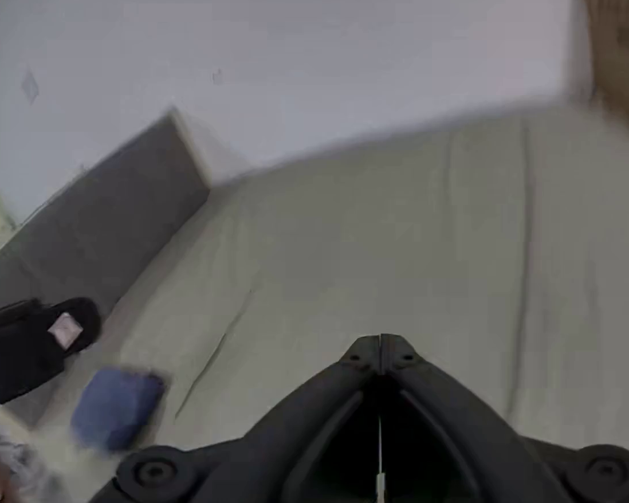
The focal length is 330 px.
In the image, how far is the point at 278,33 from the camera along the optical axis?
88.8cm

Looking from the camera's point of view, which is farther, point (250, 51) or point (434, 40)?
point (250, 51)

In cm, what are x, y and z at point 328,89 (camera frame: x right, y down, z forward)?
(3.2, -52.4, 97.0)

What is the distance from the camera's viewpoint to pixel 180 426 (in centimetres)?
47.2

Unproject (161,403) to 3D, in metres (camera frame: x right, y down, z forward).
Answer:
(-0.287, 0.280, 0.526)

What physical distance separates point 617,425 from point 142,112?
1.687m

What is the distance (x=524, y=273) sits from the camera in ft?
1.409

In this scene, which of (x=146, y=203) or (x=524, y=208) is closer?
(x=524, y=208)

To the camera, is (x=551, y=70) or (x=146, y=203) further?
(x=146, y=203)

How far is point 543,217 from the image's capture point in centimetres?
49.0

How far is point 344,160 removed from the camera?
3.533ft

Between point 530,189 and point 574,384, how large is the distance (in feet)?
1.431

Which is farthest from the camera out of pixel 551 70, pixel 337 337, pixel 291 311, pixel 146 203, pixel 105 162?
pixel 146 203

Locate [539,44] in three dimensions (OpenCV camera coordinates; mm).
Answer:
(649, -605, 663)

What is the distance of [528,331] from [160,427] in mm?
593

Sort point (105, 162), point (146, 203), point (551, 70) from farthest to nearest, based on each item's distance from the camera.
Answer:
point (146, 203) → point (105, 162) → point (551, 70)

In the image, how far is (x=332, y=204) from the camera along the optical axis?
2.791 feet

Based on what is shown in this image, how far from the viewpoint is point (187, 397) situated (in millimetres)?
517

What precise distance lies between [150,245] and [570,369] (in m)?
1.192

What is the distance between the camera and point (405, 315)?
48.0 cm

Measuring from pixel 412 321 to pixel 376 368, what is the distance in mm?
403

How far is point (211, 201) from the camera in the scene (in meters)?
1.284

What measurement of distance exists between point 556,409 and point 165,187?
1290mm
